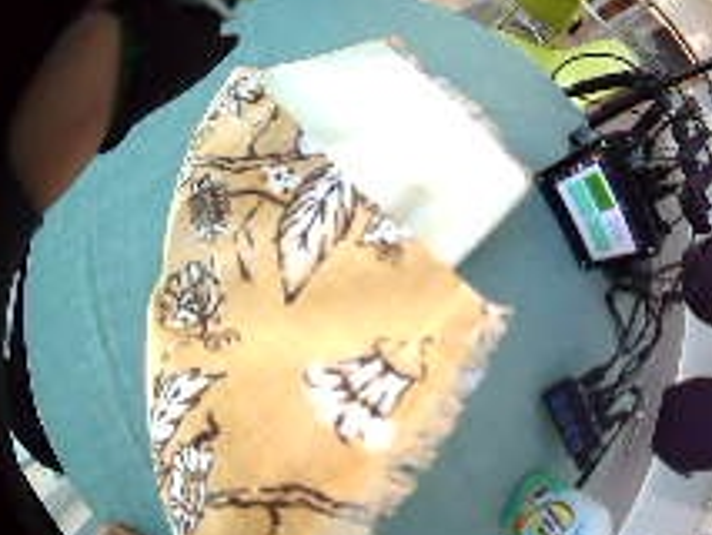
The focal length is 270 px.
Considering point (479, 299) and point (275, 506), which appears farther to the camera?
point (479, 299)

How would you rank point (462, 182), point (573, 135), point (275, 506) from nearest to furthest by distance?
point (275, 506) → point (462, 182) → point (573, 135)

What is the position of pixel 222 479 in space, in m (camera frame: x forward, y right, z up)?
(0.068, -0.050, -0.070)

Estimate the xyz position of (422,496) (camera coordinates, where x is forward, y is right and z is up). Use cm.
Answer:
(16.6, 4.7, -18.7)

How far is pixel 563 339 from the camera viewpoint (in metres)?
0.229

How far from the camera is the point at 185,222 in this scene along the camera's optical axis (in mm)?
133

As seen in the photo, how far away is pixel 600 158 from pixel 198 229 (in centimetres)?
32.4

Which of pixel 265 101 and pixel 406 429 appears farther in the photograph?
pixel 265 101

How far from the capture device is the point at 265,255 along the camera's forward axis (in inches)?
5.17

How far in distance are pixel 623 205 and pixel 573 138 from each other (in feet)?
0.620

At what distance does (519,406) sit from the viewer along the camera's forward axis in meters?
0.202

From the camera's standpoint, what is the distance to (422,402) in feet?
0.328

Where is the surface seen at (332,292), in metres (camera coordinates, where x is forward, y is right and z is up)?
(0.130, -0.011, -0.012)

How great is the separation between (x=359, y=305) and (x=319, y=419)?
2.19 inches

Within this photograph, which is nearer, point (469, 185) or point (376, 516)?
point (376, 516)

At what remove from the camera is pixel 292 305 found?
12.5 centimetres

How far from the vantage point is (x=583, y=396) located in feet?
0.575

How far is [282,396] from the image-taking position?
98mm

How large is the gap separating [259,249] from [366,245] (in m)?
0.053

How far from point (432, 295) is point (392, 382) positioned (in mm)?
52

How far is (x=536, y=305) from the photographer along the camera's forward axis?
229 mm

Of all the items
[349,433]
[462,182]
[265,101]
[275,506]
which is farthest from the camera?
[462,182]

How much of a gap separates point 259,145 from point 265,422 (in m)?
0.132
